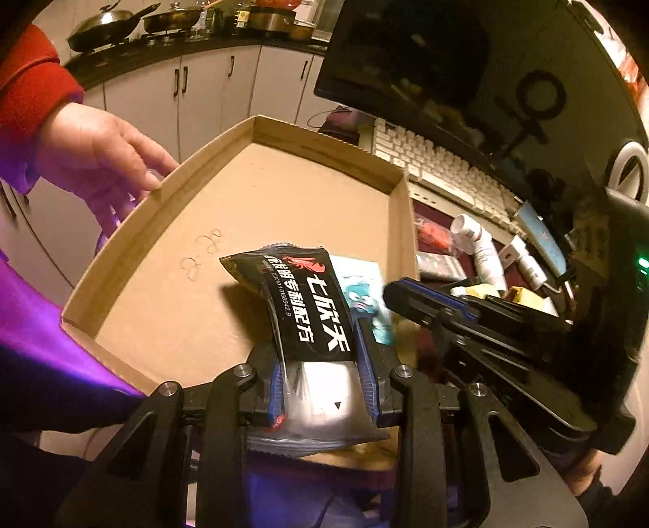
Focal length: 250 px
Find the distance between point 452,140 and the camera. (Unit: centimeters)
About 36.5 centimeters
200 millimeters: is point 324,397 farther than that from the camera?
No
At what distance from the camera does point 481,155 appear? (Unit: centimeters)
About 37.1 centimeters
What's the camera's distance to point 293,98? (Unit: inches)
About 53.1 inches
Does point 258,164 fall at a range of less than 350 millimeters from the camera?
Yes
